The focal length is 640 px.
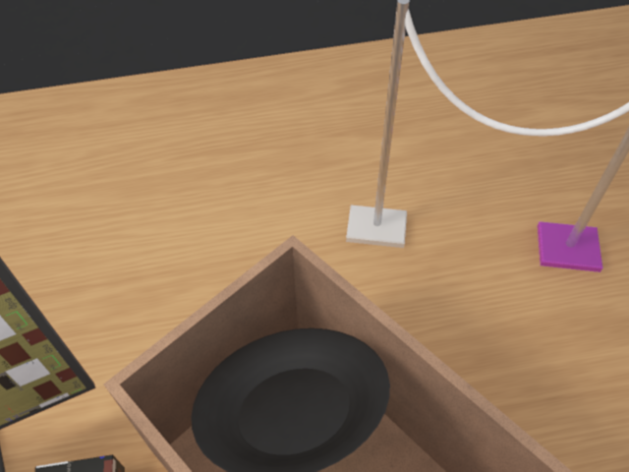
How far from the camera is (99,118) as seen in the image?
45.76 inches

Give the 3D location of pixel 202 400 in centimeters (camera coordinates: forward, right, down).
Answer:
(67.2, -11.8, 17.4)

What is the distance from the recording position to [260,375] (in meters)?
0.71

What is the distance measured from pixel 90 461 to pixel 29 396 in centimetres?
10.7

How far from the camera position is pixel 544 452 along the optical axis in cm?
59.2

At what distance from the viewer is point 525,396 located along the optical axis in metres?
0.85

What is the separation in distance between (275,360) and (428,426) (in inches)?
7.70

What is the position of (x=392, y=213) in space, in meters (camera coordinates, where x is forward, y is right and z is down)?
(1.010, 0.123, -0.035)

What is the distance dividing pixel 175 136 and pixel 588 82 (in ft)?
2.52

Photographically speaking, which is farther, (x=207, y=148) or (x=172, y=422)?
(x=207, y=148)

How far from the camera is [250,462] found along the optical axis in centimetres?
60.2

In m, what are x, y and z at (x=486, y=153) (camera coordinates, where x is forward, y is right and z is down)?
(1.101, 0.294, -0.141)

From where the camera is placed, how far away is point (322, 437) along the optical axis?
2.047 feet

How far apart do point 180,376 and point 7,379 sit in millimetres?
181

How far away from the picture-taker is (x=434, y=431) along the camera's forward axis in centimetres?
74.1

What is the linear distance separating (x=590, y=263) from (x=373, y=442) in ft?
1.39

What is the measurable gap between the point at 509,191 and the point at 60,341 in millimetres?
726

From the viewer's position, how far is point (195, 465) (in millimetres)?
800

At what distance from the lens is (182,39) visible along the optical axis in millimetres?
2737
